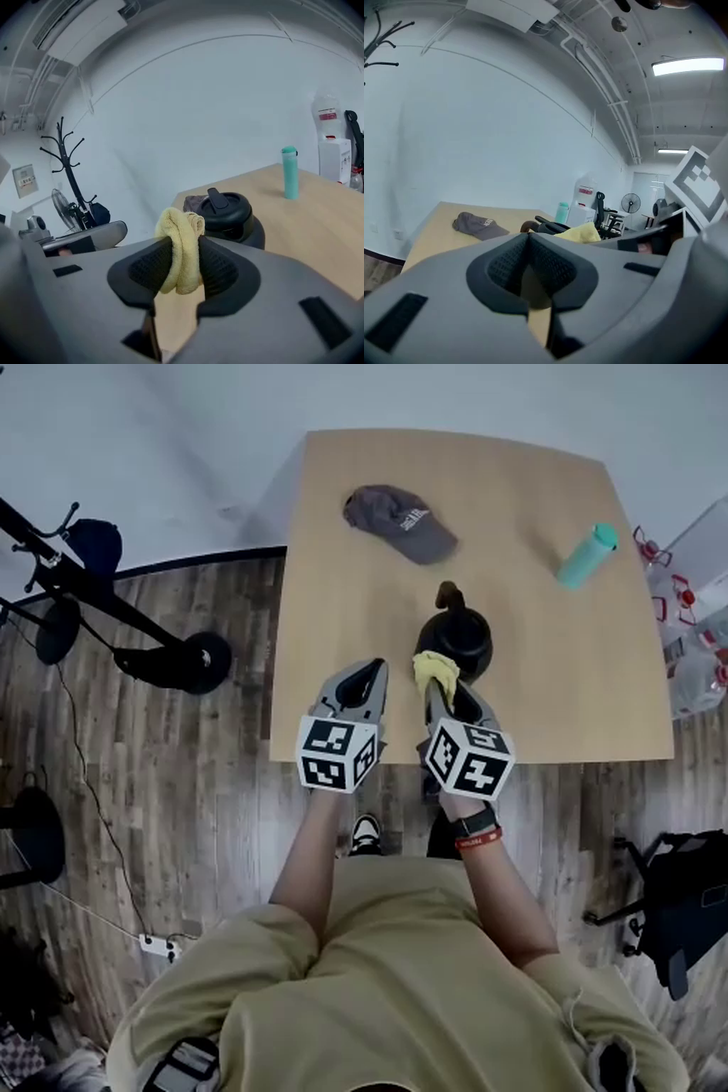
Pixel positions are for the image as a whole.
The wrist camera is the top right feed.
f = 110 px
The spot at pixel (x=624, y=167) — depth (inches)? 146.3 in
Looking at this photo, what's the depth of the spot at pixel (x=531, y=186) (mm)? 1191 mm
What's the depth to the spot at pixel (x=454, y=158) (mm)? 670 mm
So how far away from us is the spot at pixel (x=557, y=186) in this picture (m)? 1.445 m
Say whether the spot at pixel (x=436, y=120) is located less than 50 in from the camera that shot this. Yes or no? yes
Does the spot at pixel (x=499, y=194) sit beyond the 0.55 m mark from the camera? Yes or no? yes
